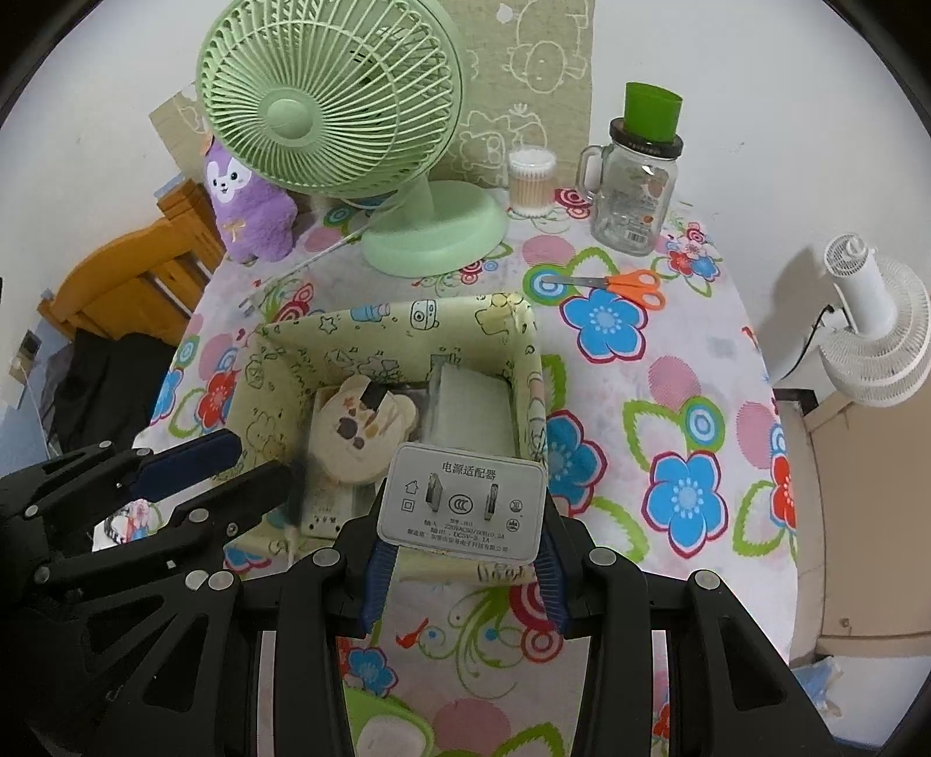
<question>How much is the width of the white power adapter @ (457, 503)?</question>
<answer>2.6 centimeters, roughly.</answer>
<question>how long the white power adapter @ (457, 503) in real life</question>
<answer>Roughly 4.0 centimeters at its longest.</answer>
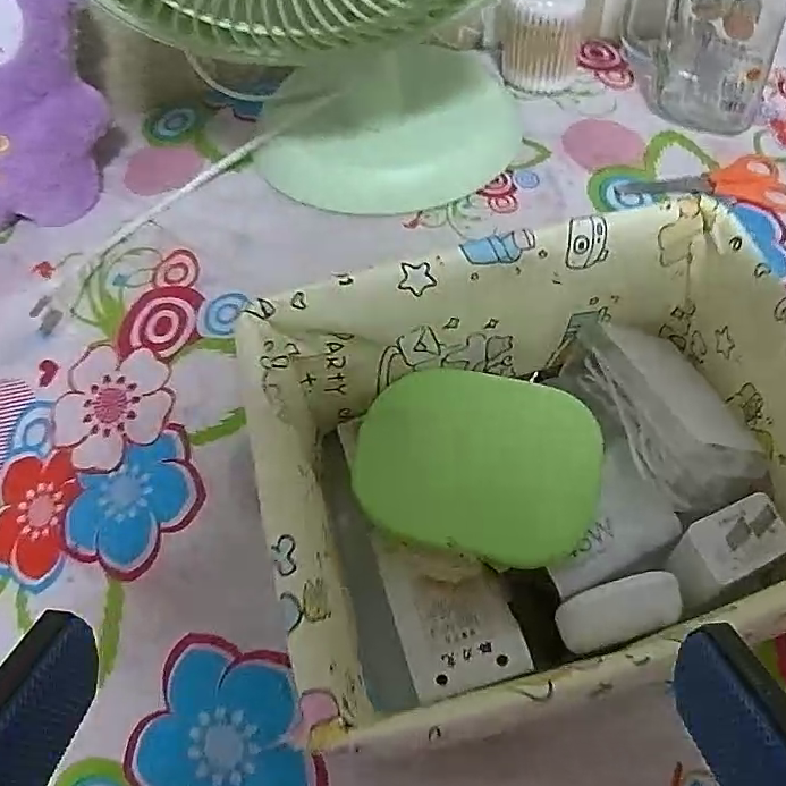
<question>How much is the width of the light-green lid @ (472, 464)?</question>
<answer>9.3 centimeters, roughly.</answer>
